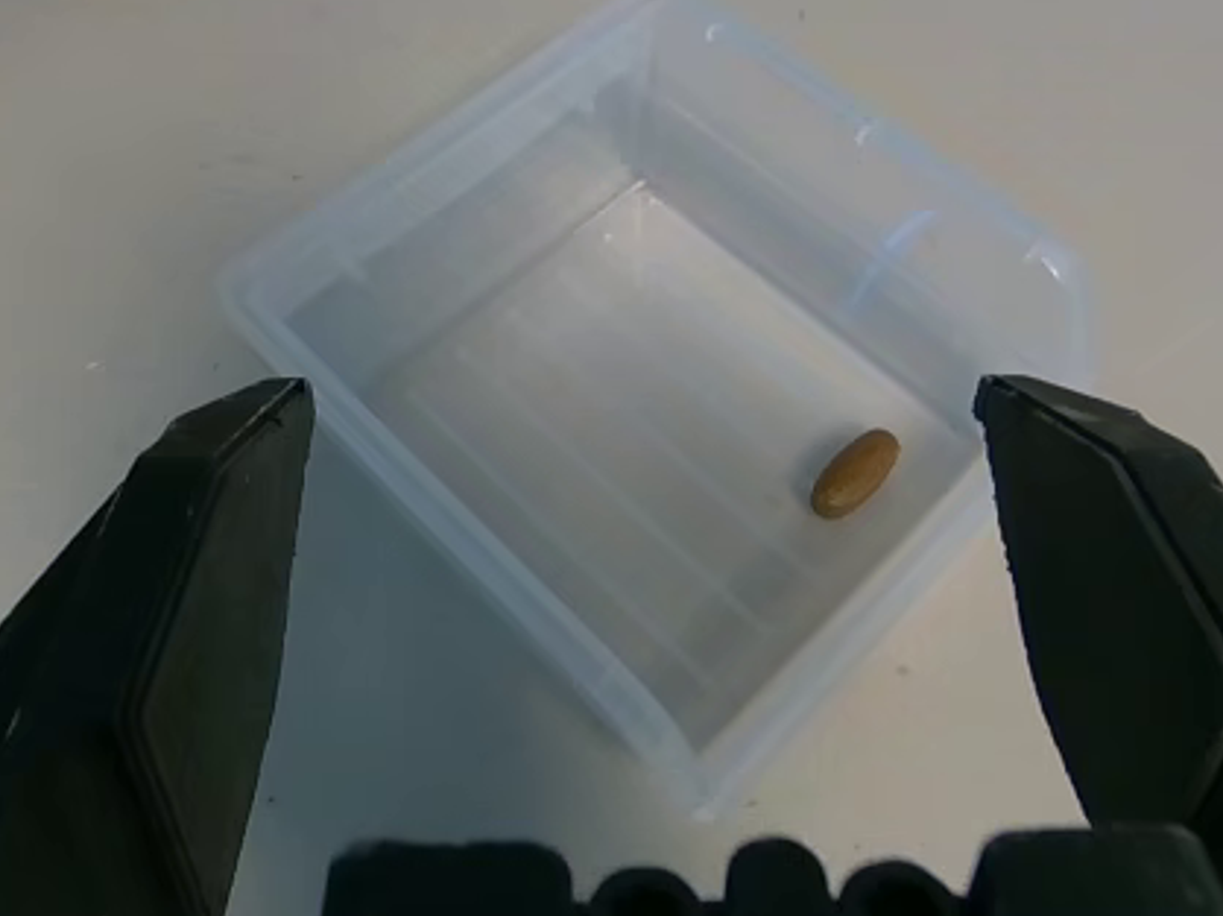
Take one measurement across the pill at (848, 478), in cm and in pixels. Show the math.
True size ≈ 2.1 cm
Edges: (814, 513), (893, 434)
Apparent size = √((893 − 814)² + (513 − 434)²) = 112 px
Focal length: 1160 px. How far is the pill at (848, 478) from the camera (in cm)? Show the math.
Distance = focal length × true size ÷ apparent size = 1160 × 2.1 ÷ 112 = 21.8 cm
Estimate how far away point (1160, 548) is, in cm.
8.9
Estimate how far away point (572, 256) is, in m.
0.247
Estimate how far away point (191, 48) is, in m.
0.282
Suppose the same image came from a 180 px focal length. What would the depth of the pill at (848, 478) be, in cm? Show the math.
Distance = focal length × true size ÷ apparent size = 180 × 2.1 ÷ 112 = 3.4 cm
